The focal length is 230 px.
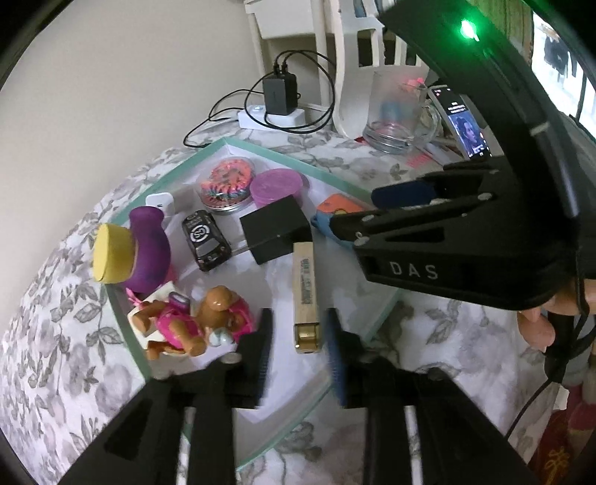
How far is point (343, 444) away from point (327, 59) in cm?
44.9

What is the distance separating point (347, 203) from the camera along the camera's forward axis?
0.631 ft

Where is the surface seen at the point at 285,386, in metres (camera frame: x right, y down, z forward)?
(-0.008, 0.086, 0.134)

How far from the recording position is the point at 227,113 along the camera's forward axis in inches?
15.94

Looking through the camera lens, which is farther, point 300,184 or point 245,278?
point 300,184

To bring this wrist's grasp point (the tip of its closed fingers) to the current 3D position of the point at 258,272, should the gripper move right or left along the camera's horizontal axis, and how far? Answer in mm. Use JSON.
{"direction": "left", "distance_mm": 31}

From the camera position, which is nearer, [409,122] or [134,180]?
[409,122]

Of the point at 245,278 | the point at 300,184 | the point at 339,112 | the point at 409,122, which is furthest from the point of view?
the point at 339,112

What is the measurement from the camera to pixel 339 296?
0.548 ft

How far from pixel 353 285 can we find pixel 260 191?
0.117 metres

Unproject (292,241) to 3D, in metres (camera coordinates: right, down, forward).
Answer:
(-0.003, -0.012, 0.179)

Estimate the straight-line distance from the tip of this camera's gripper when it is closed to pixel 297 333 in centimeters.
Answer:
1.3

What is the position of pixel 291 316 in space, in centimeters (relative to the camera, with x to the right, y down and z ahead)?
(-0.4, 4.3, 16.2)

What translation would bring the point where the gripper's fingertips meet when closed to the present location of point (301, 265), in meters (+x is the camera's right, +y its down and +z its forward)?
(0.003, -0.029, 0.030)

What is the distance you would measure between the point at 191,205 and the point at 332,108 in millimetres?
250

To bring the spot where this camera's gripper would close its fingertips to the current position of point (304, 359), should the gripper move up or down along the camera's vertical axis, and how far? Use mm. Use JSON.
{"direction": "down", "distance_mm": 35}

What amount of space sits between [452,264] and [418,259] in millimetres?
12

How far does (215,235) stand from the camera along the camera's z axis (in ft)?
0.590

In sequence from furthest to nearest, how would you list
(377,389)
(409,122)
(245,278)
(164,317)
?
(409,122)
(245,278)
(164,317)
(377,389)

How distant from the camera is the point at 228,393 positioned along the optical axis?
2.52 inches

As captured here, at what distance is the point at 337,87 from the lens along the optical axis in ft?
0.853

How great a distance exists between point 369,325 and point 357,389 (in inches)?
3.53

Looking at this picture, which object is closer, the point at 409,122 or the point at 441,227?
the point at 441,227

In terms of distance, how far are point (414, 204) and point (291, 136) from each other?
24.3 centimetres

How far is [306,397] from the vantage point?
0.424ft

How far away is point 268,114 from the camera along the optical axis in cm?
31.8

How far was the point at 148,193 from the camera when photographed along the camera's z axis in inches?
9.44
